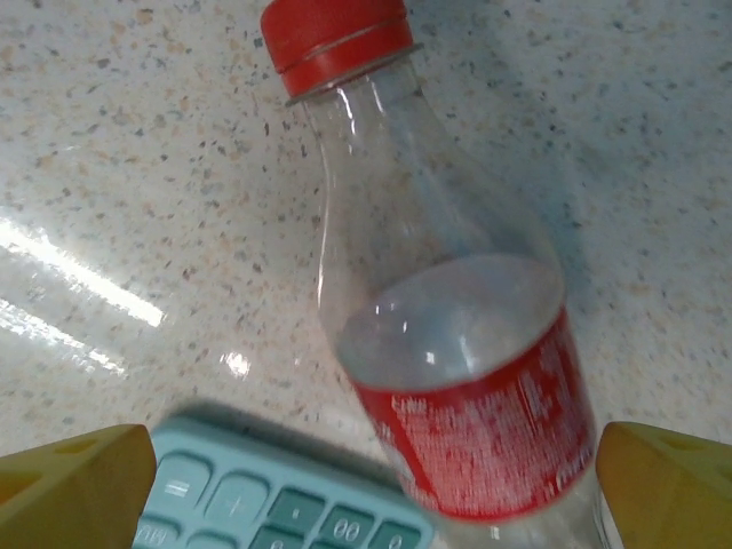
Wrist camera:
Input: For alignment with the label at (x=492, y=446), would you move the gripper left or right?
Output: Confirmed: right.
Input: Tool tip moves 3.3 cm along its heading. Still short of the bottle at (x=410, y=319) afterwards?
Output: no
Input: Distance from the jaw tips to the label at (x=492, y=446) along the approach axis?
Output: 6 mm in the pointing direction.
